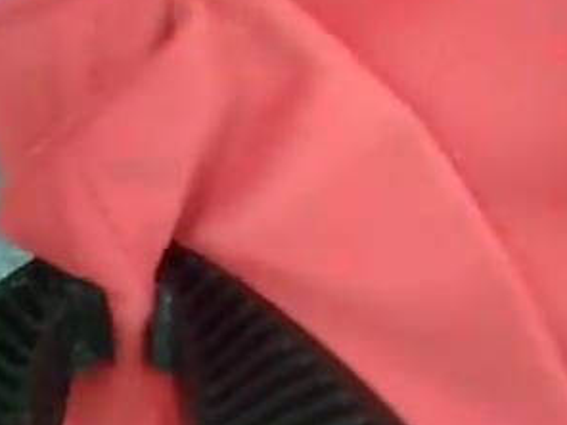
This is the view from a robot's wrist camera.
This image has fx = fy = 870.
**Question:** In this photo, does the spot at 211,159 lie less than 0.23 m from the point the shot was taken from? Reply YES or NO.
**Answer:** YES

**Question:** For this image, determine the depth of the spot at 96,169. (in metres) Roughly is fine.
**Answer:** about 0.11 m

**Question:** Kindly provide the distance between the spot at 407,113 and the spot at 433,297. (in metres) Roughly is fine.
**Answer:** about 0.03 m

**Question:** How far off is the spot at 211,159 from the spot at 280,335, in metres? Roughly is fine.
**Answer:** about 0.02 m

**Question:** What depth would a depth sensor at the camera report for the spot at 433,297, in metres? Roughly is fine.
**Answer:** about 0.12 m

